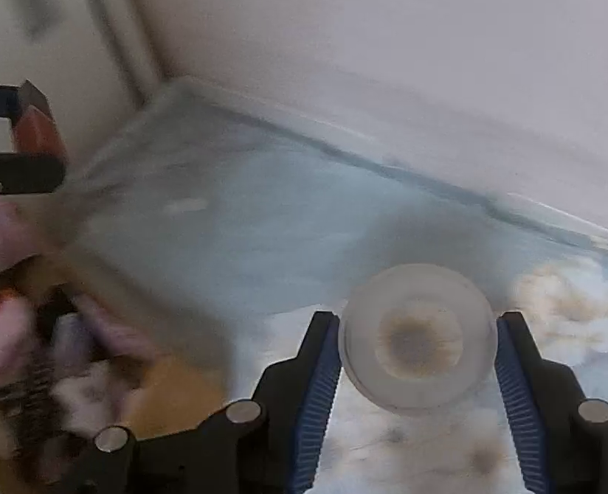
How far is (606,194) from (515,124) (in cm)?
9.9

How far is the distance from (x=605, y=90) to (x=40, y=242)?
0.569 m

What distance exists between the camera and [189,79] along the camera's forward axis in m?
0.507

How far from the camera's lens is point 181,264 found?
424mm

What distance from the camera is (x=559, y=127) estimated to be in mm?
286

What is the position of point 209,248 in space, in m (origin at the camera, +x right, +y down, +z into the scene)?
(-0.090, 0.002, 0.428)

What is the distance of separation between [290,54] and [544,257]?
28.5 cm

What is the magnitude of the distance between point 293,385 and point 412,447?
25.1 centimetres

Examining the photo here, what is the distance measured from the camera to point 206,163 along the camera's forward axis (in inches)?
19.07

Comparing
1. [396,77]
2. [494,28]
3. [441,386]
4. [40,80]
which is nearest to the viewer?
[441,386]

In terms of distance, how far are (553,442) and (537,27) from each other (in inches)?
10.41

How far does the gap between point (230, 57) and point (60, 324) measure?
0.995 feet

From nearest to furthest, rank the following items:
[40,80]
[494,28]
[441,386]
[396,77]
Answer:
[441,386] < [494,28] < [396,77] < [40,80]

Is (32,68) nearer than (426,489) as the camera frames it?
No

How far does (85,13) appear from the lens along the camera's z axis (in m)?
0.433

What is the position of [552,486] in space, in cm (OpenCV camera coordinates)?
(3.7, 4.0, 5.7)

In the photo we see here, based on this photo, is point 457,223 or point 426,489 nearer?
point 426,489

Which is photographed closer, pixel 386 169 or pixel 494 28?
pixel 494 28

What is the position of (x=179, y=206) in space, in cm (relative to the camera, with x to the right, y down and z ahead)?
(-13.1, -3.9, 46.2)

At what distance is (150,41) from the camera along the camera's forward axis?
483 millimetres

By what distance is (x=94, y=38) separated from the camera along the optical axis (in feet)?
1.511

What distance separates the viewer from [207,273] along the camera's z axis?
16.29 inches

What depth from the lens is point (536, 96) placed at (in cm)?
27.7
